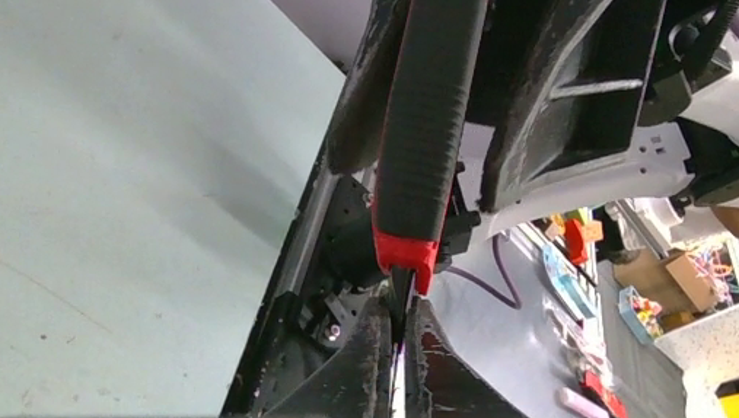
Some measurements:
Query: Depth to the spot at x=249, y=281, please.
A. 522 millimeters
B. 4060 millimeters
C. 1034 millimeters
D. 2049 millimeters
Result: A. 522 millimeters
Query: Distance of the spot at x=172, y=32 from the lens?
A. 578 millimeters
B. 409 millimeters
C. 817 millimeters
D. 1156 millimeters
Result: A. 578 millimeters
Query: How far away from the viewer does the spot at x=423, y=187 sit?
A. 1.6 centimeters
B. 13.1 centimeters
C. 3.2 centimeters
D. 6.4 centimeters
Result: B. 13.1 centimeters
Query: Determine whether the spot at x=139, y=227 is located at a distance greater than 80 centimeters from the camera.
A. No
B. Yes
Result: A. No
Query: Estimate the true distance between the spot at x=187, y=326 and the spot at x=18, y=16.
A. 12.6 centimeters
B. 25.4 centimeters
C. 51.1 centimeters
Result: B. 25.4 centimeters
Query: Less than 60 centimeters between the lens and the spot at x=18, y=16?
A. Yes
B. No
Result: A. Yes
